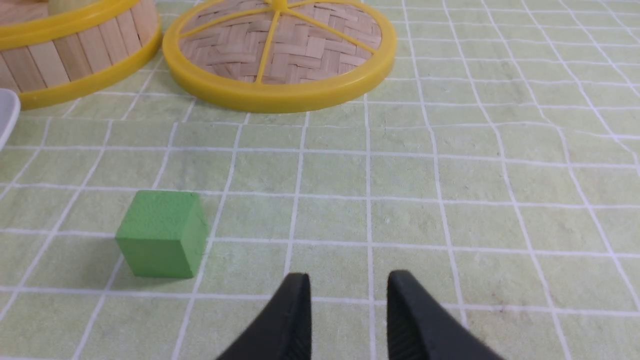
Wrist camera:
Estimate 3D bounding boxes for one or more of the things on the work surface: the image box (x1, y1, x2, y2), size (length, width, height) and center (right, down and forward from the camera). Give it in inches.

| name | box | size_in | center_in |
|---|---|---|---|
| green block | [116, 190, 208, 278] | [1.4, 1.3, 1.4] | [-3.3, 1.3, 10.0] |

